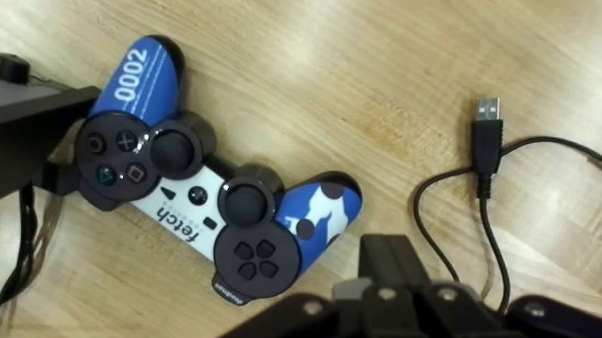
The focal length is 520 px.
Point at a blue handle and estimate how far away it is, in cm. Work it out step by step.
Pixel: (140, 79)
Opposite edges: (115, 71), (176, 110)
Apparent span = sqrt((176 - 115)**2 + (110 - 71)**2) = 72 px
True span ~ 3.7 cm
Distance = focal length * true span / apparent span = 520 * 3.7 / 72 = 26.7 cm
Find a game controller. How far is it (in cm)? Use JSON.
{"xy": [186, 208], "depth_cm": 27.5}
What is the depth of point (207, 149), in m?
0.267
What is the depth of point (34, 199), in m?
0.309
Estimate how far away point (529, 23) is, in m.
0.288
